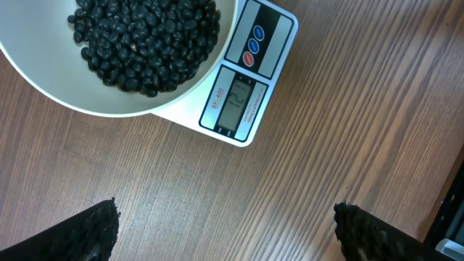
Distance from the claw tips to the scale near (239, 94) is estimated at 17 centimeters.
